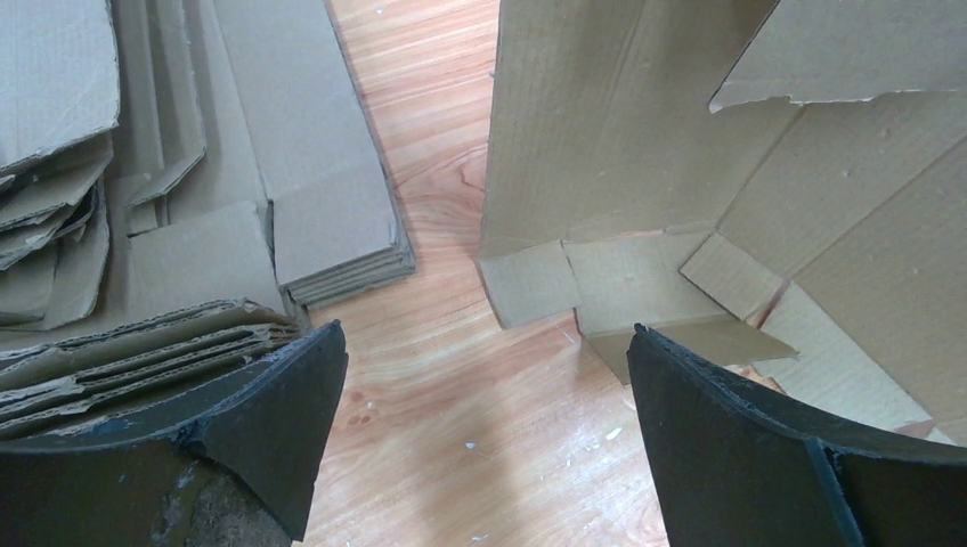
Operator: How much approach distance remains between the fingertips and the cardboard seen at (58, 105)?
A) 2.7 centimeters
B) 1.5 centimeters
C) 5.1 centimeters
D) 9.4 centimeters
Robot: D) 9.4 centimeters
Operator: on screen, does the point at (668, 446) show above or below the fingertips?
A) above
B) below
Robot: B) below
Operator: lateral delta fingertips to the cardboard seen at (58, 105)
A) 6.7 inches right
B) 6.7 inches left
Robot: B) 6.7 inches left
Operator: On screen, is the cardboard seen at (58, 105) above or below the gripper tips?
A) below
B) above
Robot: B) above
